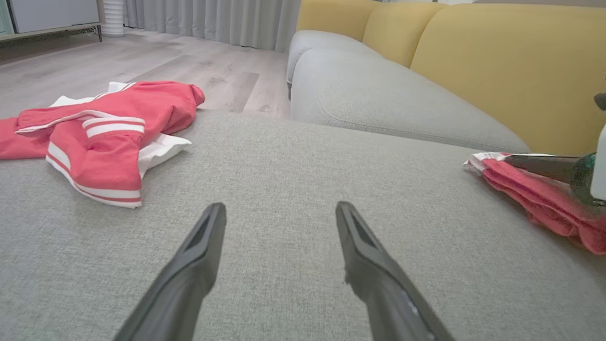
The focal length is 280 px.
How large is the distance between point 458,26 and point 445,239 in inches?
51.59

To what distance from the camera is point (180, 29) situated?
342.6cm

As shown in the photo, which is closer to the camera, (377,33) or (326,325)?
(326,325)

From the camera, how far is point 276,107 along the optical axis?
5.620ft

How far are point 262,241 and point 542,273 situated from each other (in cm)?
23.3

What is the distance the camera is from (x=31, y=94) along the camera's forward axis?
125.4 centimetres

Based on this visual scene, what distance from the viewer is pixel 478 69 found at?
1.068 meters

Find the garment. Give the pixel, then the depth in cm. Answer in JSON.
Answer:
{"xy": [538, 205], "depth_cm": 28.8}

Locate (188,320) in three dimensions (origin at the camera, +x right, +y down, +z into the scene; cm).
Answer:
(-2.8, 3.6, 6.4)

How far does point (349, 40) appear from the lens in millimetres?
2206

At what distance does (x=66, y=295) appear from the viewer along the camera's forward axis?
0.488 ft

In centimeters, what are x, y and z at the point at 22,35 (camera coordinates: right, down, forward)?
(-176.8, -86.4, 161.3)

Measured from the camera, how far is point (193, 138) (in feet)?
1.091

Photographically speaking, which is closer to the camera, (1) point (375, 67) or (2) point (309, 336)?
(2) point (309, 336)

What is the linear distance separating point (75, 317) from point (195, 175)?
0.486 feet

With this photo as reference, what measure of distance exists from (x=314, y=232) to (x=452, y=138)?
572 millimetres

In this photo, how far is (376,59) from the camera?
141.1 cm
